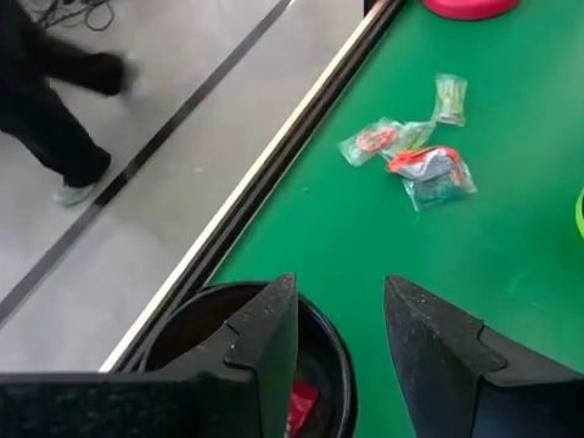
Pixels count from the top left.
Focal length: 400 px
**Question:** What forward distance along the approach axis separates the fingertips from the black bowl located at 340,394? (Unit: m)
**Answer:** 0.111 m

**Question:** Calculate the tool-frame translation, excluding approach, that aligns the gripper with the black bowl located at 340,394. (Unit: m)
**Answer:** 0.012 m right and 0.142 m down

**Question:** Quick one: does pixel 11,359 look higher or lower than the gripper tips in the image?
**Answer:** lower

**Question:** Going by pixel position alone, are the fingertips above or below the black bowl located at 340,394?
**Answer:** above

